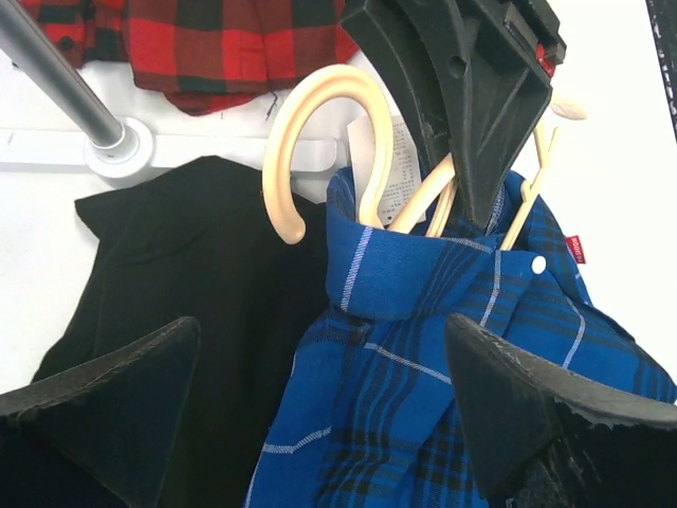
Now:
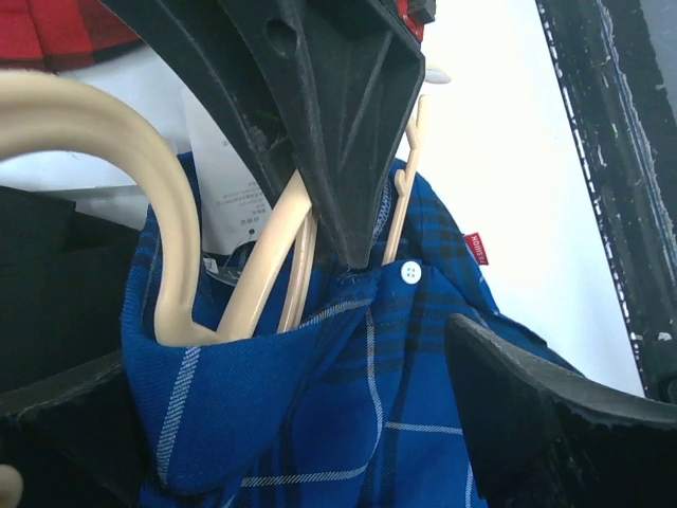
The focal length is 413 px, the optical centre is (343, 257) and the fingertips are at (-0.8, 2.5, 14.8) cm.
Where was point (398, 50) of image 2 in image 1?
[532, 81]
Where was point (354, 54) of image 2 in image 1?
[501, 82]
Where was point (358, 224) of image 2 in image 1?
[484, 195]
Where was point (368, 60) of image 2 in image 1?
[509, 86]
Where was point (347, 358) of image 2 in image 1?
[471, 306]
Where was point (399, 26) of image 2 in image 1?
[535, 66]
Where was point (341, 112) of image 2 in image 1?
[485, 118]
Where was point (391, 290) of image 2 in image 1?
[512, 270]
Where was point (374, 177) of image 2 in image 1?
[501, 167]
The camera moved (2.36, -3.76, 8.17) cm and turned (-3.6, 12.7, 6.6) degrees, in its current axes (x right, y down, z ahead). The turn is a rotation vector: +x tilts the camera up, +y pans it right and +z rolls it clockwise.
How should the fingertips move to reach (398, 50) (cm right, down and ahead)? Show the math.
In image 1: (532, 81)
Lens distortion: too large to triangulate
Estimated depth ≈ 14.1 cm
Right of the camera = (x − centre x) × depth / focal length = (398 − 343) × 14.1 / 413 = 1.9 cm
Down from the camera = (y − centre y) × depth / focal length = (50 − 257) × 14.1 / 413 = -7.1 cm
From the fingertips = (right, down, depth) − fingertips = (1.9, -7.1, 14.1) − (-0.8, 2.5, 14.8) = (2.7, -9.6, -0.7) cm
Between the fingers? no
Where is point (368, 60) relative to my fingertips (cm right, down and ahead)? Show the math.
In image 1: (509, 86)
Lens distortion: too large to triangulate
Estimated depth ≈ 13.3 cm
Right of the camera = (x − centre x) × depth / focal length = (368 − 343) × 13.3 / 413 = 0.8 cm
Down from the camera = (y − centre y) × depth / focal length = (60 − 257) × 13.3 / 413 = -6.3 cm
From the fingertips = (right, down, depth) − fingertips = (0.8, -6.3, 13.3) − (-0.8, 2.5, 14.8) = (1.6, -8.8, -1.5) cm
Between the fingers? no
